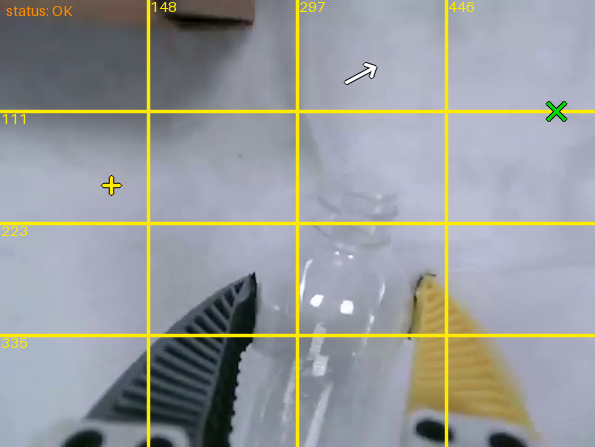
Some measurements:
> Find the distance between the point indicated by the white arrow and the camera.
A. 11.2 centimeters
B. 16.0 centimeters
A. 11.2 centimeters
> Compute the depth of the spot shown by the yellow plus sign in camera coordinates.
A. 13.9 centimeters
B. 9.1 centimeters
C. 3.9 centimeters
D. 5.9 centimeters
A. 13.9 centimeters
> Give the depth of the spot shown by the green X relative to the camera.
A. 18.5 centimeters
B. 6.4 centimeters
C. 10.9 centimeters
C. 10.9 centimeters
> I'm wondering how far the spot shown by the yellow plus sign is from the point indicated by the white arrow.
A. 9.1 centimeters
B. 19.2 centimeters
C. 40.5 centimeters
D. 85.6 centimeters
A. 9.1 centimeters
